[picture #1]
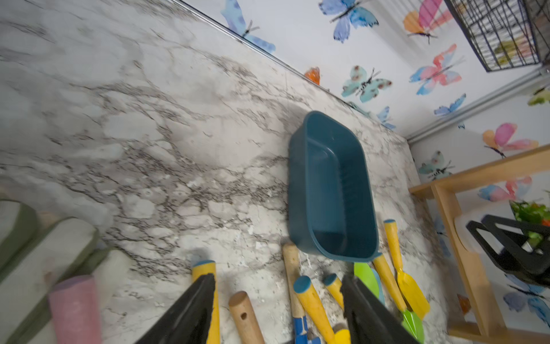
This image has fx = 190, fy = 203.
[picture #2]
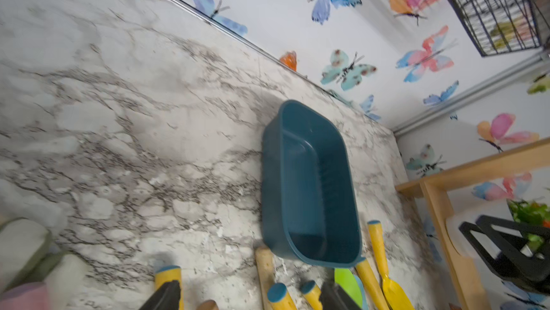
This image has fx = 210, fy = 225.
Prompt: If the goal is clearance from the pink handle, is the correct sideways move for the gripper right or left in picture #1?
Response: Right.

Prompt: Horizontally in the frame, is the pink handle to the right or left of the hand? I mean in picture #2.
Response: Left.

